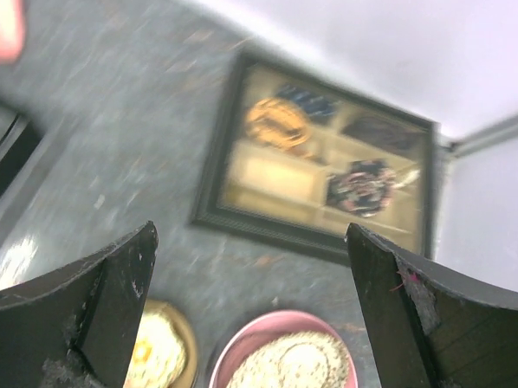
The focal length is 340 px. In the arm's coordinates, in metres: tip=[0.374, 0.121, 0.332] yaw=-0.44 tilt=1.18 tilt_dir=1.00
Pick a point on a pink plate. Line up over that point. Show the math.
Pink plate: at (271, 326)
Going straight down, the gripper lands at: (180, 268)
Error right in the image ≈ 0.119 m
Error up in the image ≈ -0.072 m
Image right, in the arm's axes = (cos(yaw), sin(yaw)) = (cos(-0.44), sin(-0.44)) = (0.905, -0.426)
Image up, in the arm's axes = (-sin(yaw), cos(yaw)) = (0.426, 0.905)
Move = error right · image right + error up · image up = 0.119 · (0.905, -0.426) + (-0.072) · (0.426, 0.905) = (0.077, -0.116) m
New position = tip + move = (0.374, 0.121) + (0.077, -0.116) = (0.451, 0.005) m
Length of the move = √(0.077² + (-0.116)²) = 0.139 m
Lined up to begin with (within 0.02 m)? 0.139 ≥ 0.02, so no
